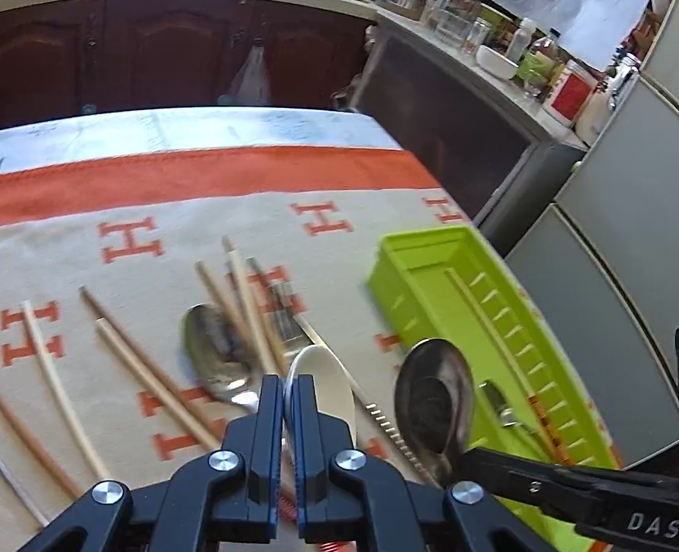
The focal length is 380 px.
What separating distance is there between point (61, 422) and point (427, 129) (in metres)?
0.925

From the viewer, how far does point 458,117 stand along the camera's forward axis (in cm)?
79.7

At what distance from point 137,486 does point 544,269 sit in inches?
30.48

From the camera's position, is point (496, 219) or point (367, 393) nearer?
point (367, 393)

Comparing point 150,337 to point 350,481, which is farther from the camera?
point 150,337

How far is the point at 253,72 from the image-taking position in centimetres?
86.3

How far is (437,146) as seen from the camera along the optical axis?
2.830 ft

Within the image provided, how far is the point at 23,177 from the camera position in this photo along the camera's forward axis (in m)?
0.252

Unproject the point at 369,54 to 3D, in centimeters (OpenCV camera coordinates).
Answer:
(10.5, -64.2, 97.2)

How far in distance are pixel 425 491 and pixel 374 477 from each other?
0.041 ft

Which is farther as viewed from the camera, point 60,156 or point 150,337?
point 60,156

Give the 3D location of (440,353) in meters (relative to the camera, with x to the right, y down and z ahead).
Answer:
(0.048, 0.036, 0.173)

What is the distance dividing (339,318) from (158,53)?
820mm

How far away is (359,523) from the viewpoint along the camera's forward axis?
0.214 ft

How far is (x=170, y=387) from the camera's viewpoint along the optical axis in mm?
203

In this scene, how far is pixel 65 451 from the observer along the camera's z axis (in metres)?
0.154

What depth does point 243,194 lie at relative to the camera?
13.24 inches
